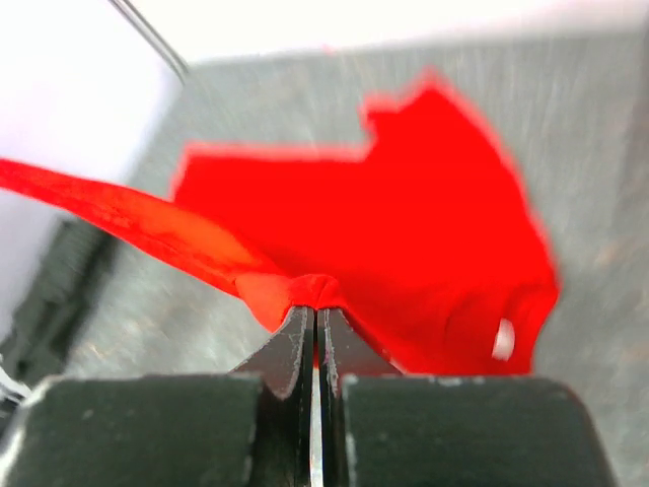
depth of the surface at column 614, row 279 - 15.8 inches.
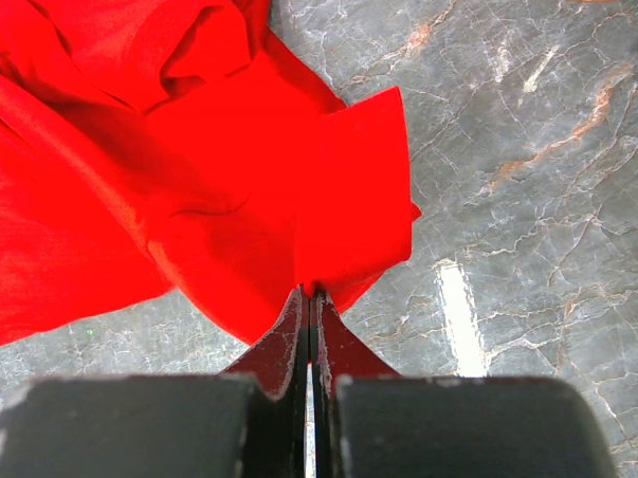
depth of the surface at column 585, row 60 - 9.4 inches.
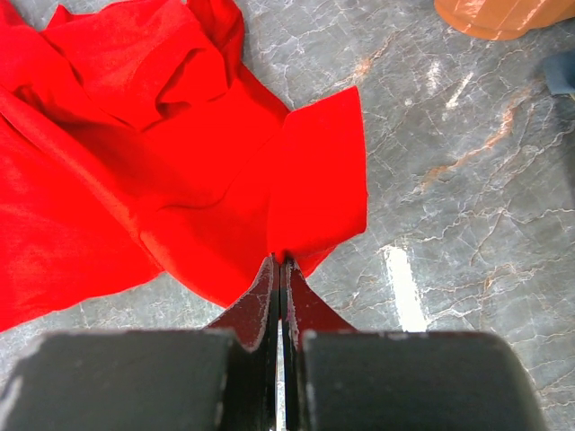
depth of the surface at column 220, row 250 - 10.2 inches.
